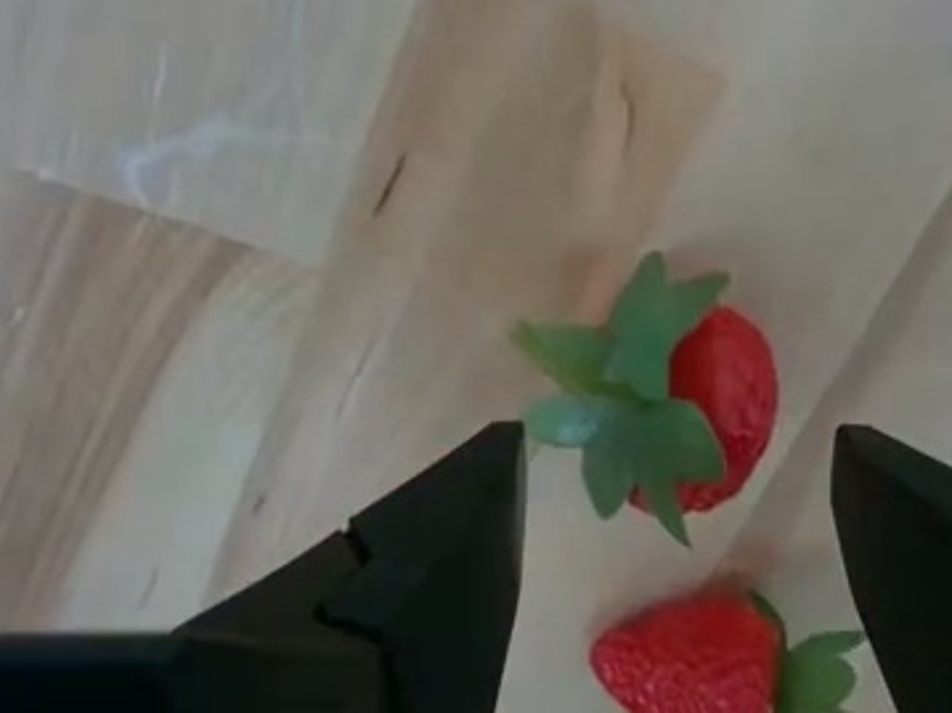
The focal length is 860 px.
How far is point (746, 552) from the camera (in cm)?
16.3
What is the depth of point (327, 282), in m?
0.12
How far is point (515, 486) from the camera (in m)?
0.10
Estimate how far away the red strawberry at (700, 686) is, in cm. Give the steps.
Real size ≈ 3.1 cm
Endpoints: (605, 686), (775, 686)
Size in pixels = 775 - 605 = 170 px
Depth = focal length · real size / size in pixels = 860 · 3.1 / 170 = 15.7 cm
